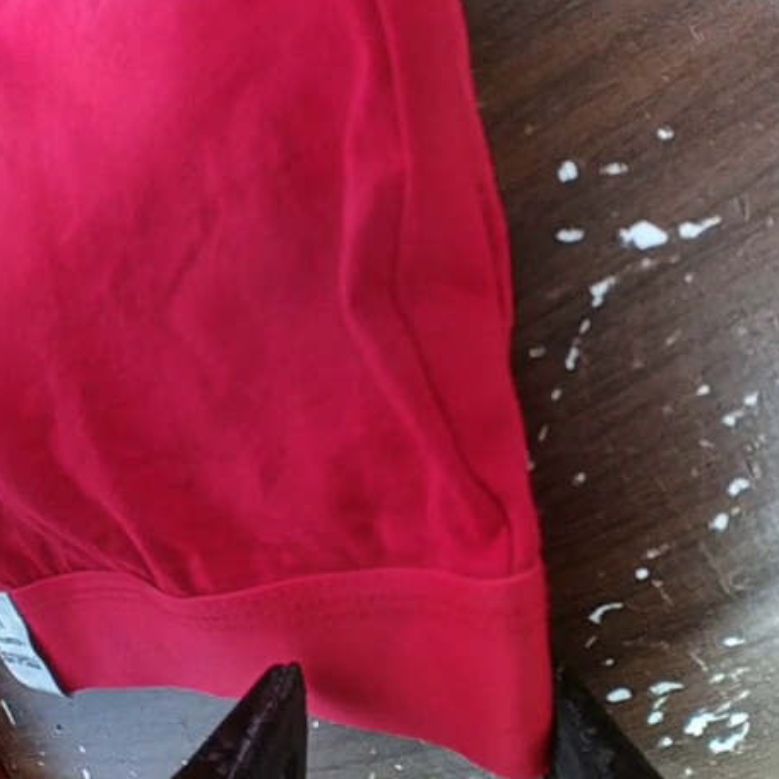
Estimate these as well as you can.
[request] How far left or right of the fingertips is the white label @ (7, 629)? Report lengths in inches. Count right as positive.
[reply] -4.6
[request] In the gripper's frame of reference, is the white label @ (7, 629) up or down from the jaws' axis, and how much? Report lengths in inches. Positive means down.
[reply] 1.0
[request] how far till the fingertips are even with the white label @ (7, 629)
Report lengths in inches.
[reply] 0.9
